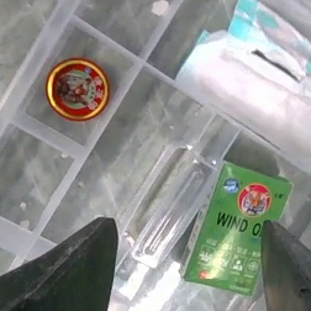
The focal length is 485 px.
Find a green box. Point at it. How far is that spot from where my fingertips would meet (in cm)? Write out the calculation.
Where the fingertips would meet: at (211, 234), depth ≈ 14.9 cm
Green box: at (240, 226), depth ≈ 21.2 cm
Ahead = object depth - fingertip depth = 21.2 - 14.9 = 6.3 cm
Right of the fingertips ≈ 1.3 cm
Down from the fingertips ≈ 0.4 cm
Distance = sqrt(ahead^2 + right^2 + down^2) = sqrt(6.3^2 + 1.3^2 + 0.4^2) = 6.4 cm
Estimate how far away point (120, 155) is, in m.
0.22
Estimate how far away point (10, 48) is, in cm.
19.7
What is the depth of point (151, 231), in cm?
22.8
